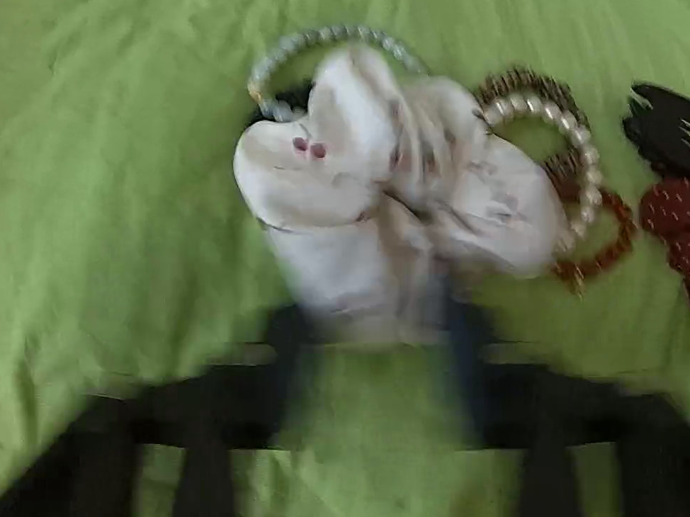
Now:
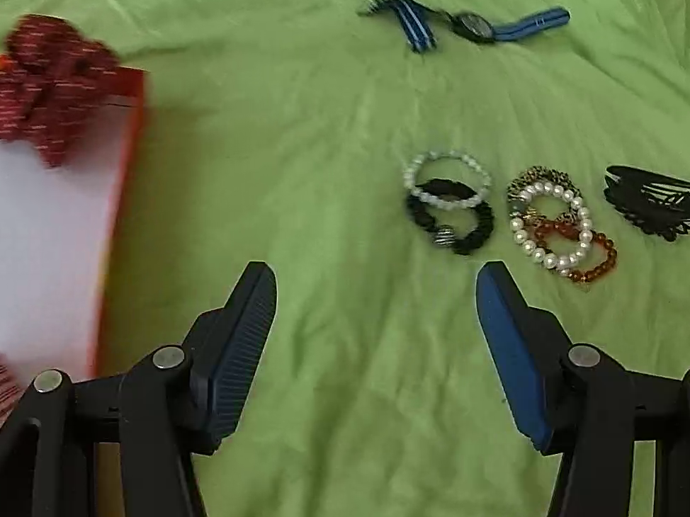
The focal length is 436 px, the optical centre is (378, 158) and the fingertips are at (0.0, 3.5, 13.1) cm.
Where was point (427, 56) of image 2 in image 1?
out of view
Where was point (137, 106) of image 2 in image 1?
out of view
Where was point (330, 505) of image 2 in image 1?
out of view
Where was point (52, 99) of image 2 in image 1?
out of view
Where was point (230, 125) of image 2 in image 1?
out of view
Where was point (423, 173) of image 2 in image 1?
[293, 69]
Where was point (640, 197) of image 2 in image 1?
[677, 138]
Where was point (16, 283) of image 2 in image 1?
out of view
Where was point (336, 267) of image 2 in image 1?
[77, 258]
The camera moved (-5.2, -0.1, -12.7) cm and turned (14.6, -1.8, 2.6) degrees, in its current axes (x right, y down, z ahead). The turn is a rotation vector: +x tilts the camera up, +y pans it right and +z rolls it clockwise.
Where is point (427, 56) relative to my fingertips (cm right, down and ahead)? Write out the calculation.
Same point in image 1: out of view, so can't triangulate
Depth by eye ≈ 35.2 cm
Right of the camera ≈ 4.0 cm
Down from the camera ≈ -8.4 cm
From the fingertips = (right, down, depth) - fingertips = (4.0, -8.4, 35.2) - (0.0, 3.5, 13.1) = (4.0, -11.9, 22.1) cm
Would the fingertips close on that exact spot? no
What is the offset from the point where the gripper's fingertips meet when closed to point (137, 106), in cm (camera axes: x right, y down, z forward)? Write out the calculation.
Same point in image 1: out of view, so can't triangulate
Depth by eye ≈ 21.0 cm
Right of the camera ≈ -13.1 cm
Down from the camera ≈ -2.8 cm
From the fingertips = (right, down, depth) - fingertips = (-13.1, -2.8, 21.0) - (0.0, 3.5, 13.1) = (-13.1, -6.3, 7.9) cm
Would the fingertips close on that exact spot? no
